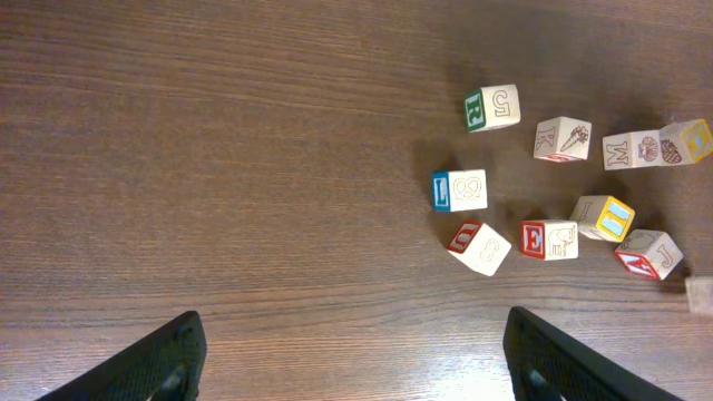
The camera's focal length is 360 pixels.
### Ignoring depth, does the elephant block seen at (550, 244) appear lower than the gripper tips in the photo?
No

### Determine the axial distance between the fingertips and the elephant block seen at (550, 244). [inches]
About 7 in

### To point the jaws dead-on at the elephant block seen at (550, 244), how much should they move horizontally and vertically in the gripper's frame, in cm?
Right 15 cm / down 8 cm

